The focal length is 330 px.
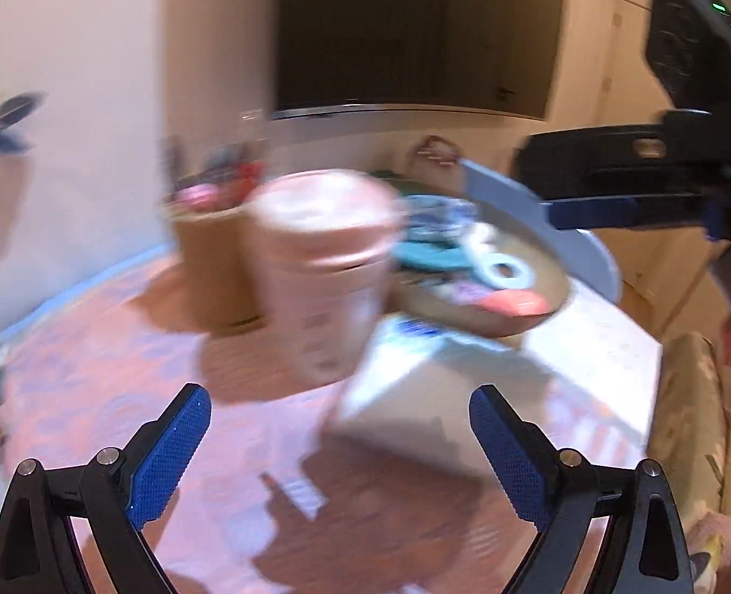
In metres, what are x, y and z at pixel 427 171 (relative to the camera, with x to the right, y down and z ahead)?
(0.109, -0.214, 0.531)

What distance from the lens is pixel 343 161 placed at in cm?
51.4

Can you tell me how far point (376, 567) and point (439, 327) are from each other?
0.548 feet

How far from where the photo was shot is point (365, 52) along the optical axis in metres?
0.293

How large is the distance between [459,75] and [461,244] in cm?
32.1

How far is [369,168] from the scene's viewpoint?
0.568 metres

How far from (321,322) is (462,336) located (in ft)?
0.353

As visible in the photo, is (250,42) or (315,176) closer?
(315,176)

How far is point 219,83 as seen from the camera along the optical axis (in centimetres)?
29.4

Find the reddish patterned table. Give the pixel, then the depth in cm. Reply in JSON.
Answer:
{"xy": [126, 392], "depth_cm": 20.2}

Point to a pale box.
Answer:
(411,408)

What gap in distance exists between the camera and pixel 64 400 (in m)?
0.178

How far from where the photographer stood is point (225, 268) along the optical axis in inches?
8.46

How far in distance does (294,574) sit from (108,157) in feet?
1.328

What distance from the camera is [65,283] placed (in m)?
0.273

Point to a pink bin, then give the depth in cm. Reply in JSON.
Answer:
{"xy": [325, 268], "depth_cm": 14.6}

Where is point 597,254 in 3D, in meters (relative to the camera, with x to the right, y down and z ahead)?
(0.351, -0.062, 0.403)

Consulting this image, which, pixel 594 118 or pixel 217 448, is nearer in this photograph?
pixel 217 448

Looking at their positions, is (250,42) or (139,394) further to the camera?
(250,42)

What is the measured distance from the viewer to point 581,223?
15.1 centimetres
